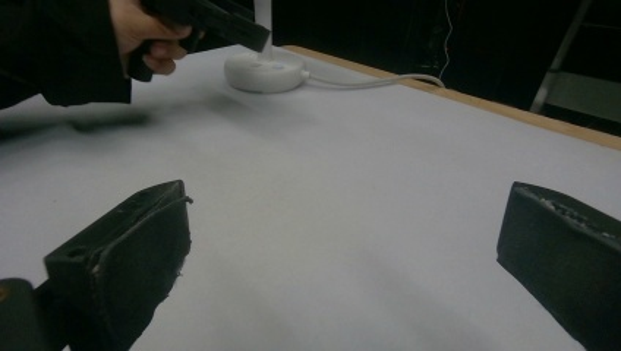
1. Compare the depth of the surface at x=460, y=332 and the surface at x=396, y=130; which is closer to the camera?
The surface at x=460, y=332
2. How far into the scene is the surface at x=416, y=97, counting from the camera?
About 44.2 cm
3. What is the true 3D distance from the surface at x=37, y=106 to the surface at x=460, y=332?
About 48.8 cm
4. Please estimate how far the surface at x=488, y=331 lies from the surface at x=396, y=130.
About 23.0 cm
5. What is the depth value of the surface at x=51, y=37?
About 27.6 cm
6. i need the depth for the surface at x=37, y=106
About 37.9 cm
